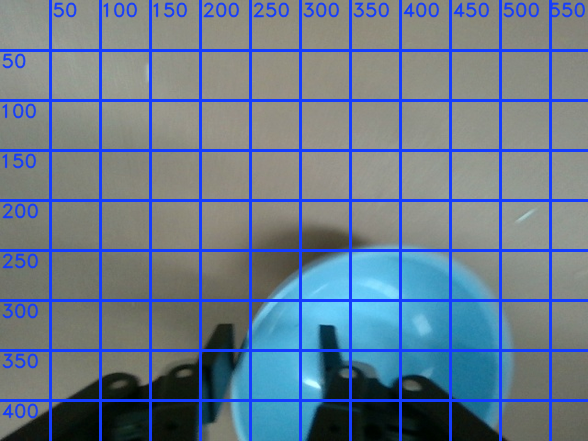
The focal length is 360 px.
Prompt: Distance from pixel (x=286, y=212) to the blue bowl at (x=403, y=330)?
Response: 88 mm.

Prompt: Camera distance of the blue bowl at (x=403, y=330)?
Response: 187 mm.

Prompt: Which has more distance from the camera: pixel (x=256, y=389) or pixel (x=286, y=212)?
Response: Pixel (x=286, y=212).

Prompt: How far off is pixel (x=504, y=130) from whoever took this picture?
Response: 199 mm.

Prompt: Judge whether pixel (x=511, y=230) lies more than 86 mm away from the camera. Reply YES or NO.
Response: YES.

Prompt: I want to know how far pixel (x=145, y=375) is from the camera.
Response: 199 mm.

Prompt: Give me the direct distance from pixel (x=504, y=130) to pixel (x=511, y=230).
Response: 58 mm.

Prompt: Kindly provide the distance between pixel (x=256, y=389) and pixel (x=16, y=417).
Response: 141 mm.

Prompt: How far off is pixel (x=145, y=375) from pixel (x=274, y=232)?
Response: 109 mm.

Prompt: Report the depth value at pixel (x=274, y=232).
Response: 195 mm.

